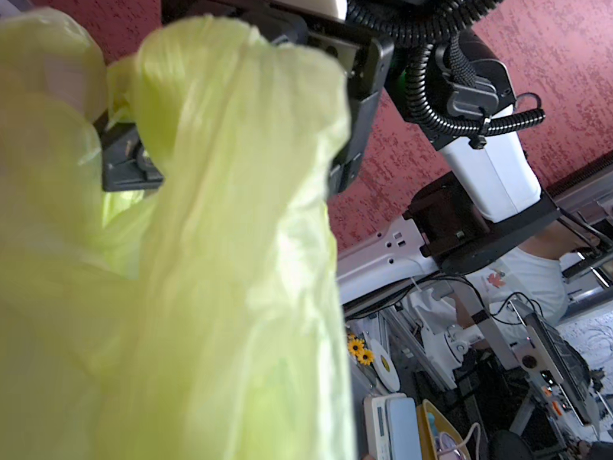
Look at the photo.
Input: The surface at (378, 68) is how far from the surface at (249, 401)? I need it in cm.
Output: around 12.3 centimeters
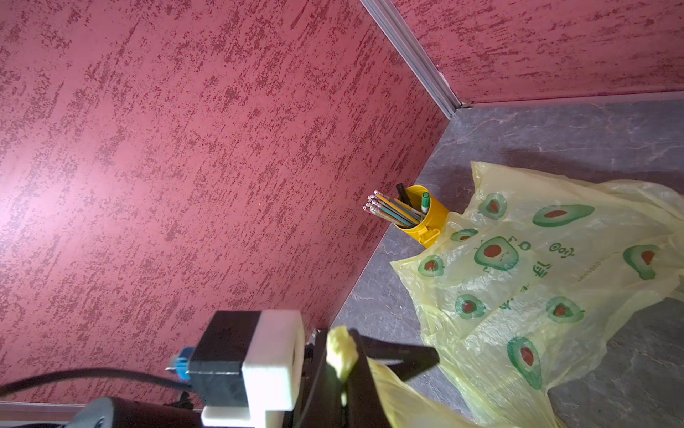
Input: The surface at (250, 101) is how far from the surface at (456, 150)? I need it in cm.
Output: around 49.0 centimeters
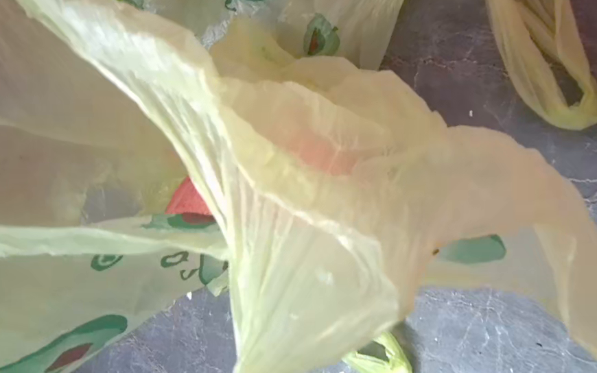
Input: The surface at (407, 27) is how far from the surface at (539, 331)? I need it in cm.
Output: around 20.5 centimeters
